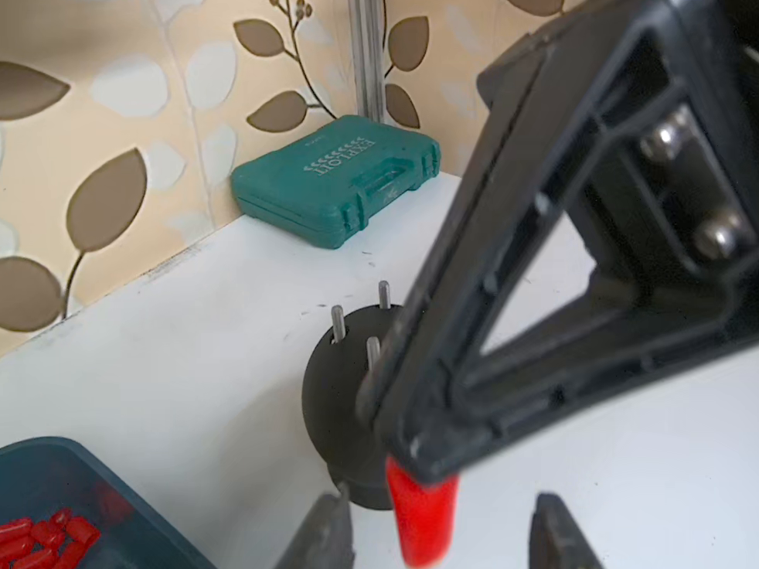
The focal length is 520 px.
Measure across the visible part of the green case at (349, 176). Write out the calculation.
Physical size ≈ 26.0 cm
Opposite edges: (261, 219), (430, 139)
Size in the image = sqrt((430 - 261)^2 + (219 - 139)^2) = 187 px
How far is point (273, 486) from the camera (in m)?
0.39
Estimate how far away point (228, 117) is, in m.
0.68
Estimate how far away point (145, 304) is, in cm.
55.4
